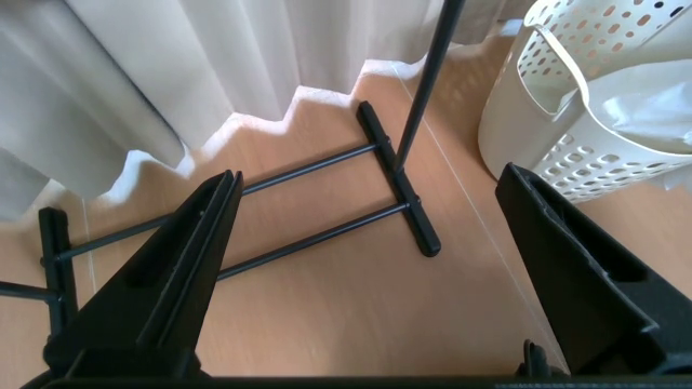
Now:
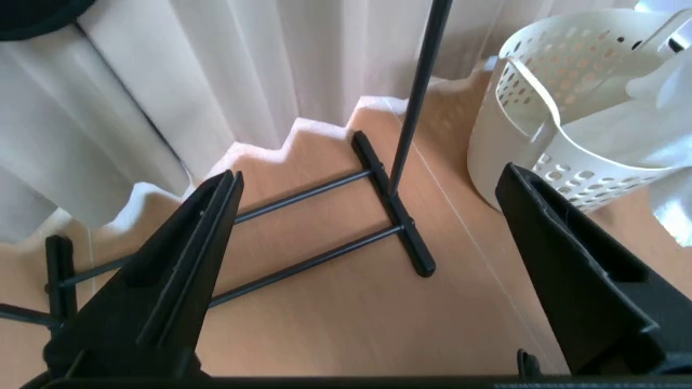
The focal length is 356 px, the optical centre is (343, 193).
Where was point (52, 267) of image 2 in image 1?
[46, 240]
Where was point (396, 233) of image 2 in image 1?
[401, 211]
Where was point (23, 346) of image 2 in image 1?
[21, 321]
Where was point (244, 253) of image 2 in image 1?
[244, 229]
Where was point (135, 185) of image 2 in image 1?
[129, 153]
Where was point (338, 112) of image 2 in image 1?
[343, 79]
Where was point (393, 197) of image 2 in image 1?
[398, 173]
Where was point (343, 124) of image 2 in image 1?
[347, 92]
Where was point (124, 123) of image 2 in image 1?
[112, 92]
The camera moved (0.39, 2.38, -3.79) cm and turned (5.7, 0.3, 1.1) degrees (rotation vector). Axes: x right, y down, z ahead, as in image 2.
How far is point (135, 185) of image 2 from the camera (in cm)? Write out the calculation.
Match in image 1: (129, 153)
Lens distortion: small
With the camera's turn undone = (129, 153) rotated by (-5.7, -0.3, -1.1) degrees = (127, 193)
Parallax in x = 127 - 135 = -8 px, too small to triangulate
Depth by eye ≈ 89.0 cm
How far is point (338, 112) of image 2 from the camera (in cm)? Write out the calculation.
Match in image 1: (343, 79)
Lens distortion: small
With the camera's turn undone = (343, 79) rotated by (-5.7, -0.3, -1.1) degrees = (339, 117)
Parallax in y = 117 - 112 = 5 px, too small to triangulate
Depth by eye ≈ 93.4 cm
